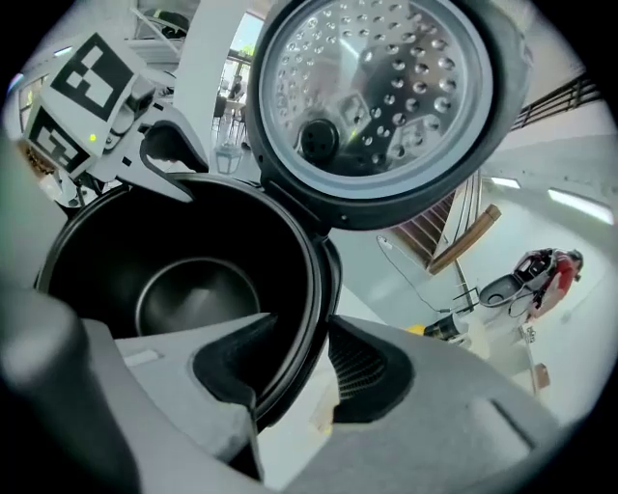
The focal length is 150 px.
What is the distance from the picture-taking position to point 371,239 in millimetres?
1711

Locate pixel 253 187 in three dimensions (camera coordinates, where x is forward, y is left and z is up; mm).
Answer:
(151, 58, 61)

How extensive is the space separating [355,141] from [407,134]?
0.151 ft

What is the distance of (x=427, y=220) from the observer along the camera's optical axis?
207.2 cm

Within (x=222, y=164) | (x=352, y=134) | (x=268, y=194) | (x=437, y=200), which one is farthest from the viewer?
(x=222, y=164)

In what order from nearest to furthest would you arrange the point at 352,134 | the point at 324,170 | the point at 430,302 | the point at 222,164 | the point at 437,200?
the point at 437,200 < the point at 352,134 < the point at 324,170 < the point at 222,164 < the point at 430,302

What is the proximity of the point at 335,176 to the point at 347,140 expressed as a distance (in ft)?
0.121

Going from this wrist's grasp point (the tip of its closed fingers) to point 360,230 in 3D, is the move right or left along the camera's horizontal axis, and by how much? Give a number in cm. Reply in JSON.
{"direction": "right", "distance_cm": 6.1}

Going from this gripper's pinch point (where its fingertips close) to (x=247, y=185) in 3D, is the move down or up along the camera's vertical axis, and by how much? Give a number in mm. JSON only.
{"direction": "up", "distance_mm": 117}

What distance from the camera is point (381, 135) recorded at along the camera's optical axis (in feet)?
0.323

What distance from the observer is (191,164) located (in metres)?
0.152

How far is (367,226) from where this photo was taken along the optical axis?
5.15 inches

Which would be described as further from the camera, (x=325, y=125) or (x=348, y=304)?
(x=348, y=304)

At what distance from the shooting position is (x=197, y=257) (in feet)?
0.595

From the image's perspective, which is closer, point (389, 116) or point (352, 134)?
point (389, 116)

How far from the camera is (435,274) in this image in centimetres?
173.3

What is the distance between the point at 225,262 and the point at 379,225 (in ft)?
0.644

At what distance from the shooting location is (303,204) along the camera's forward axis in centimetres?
17.4

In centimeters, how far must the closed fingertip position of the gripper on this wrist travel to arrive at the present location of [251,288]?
9.5

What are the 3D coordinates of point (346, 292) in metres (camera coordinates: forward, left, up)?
(0.359, -0.103, -0.130)

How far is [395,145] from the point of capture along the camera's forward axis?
95 millimetres

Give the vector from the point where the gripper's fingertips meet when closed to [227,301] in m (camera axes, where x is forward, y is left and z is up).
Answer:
(0.058, 0.093, -0.022)

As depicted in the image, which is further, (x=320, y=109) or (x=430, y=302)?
(x=430, y=302)

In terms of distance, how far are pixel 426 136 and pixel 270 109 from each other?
17.5 cm

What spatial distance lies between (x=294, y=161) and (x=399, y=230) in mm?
2375

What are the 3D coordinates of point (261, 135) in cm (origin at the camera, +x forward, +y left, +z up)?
(16.3, 6.0, 14.2)

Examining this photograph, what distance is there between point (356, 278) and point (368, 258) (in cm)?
31.9
